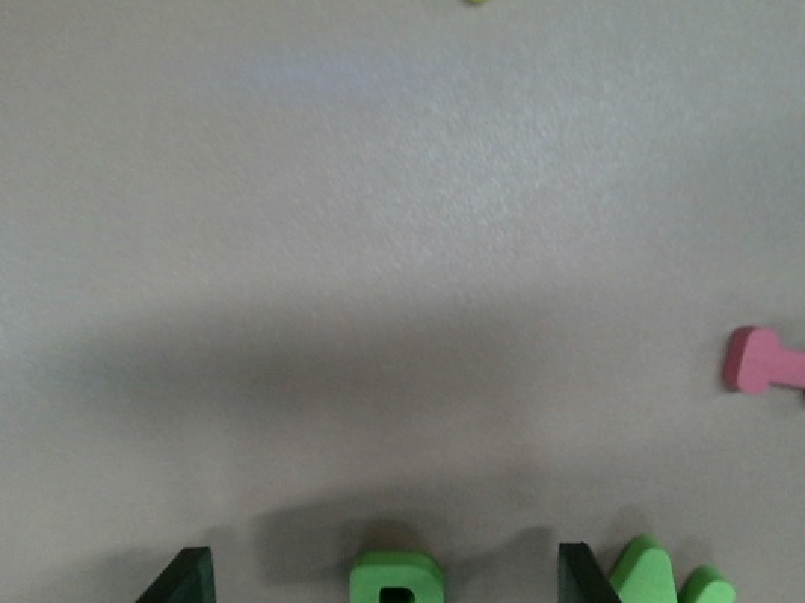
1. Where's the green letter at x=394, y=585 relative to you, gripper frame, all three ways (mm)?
Right: 3 millimeters, down: 3 millimeters, back: 10 millimeters
